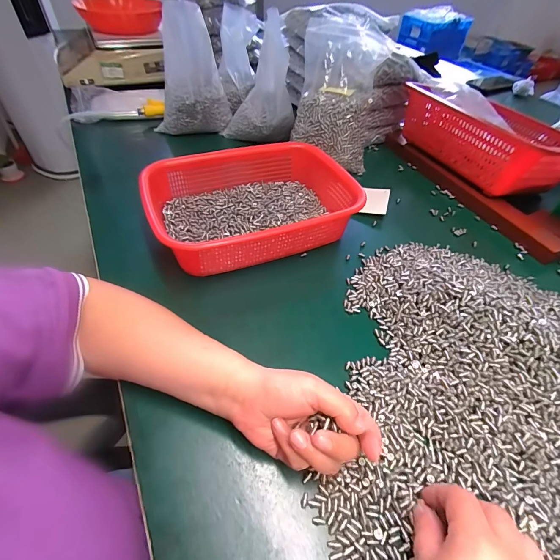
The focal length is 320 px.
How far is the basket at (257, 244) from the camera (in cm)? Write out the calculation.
Endpoints: (149, 224), (359, 183)
Actual size ≈ 31.7 cm
Apparent size = √((359 - 149)² + (224 - 183)²) = 214 px
Depth = focal length · actual size / apparent size = 320 · 31.7 / 214 = 47.4 cm
